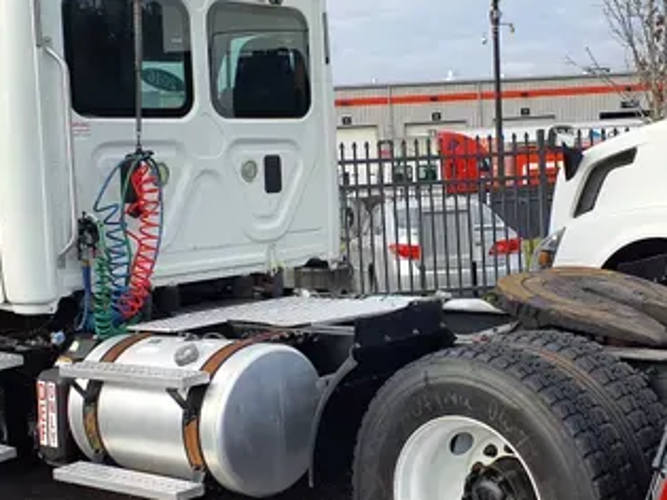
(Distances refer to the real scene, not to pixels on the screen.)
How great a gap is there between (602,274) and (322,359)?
132cm

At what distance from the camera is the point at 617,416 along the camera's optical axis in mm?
3674

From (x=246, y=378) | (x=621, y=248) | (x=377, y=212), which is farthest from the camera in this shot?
(x=377, y=212)

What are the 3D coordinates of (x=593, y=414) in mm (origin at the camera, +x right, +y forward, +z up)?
(833, 3659, -525)

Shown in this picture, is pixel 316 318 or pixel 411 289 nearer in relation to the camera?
pixel 316 318

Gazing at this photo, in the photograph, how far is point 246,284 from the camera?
6586mm

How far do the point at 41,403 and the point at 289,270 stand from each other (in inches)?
69.8

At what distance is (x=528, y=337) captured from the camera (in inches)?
162

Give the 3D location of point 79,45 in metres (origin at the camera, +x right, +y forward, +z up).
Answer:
(-1.21, 5.55, 0.97)

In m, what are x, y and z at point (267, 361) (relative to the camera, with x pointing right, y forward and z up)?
(-0.27, 4.82, -0.46)

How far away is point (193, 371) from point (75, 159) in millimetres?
1337

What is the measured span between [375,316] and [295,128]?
76.5 inches

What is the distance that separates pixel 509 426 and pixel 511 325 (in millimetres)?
1327

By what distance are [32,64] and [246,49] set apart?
1.31 metres

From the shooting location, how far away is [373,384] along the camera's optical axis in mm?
5024

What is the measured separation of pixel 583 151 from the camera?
28.3ft

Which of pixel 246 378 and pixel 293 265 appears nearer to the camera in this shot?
pixel 246 378

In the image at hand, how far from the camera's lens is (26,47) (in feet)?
17.5

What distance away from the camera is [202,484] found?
483 centimetres

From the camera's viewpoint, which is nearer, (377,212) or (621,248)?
(621,248)

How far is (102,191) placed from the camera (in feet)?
18.4

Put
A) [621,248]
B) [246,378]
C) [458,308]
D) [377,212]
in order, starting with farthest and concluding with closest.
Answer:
[377,212] > [621,248] > [458,308] > [246,378]

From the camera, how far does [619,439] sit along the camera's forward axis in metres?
3.61
